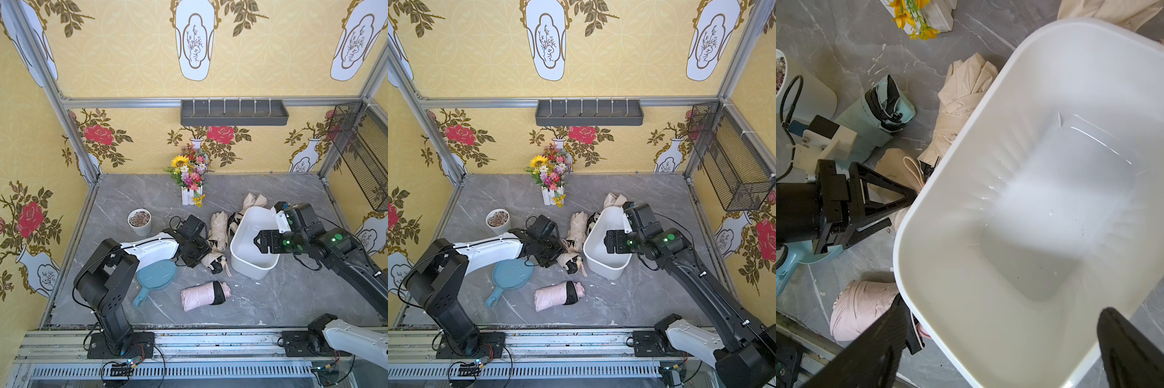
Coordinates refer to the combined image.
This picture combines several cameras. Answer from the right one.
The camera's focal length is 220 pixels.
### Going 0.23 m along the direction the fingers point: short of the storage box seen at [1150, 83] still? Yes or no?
no

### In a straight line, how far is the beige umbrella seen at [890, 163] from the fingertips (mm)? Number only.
273

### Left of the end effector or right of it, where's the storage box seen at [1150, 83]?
right

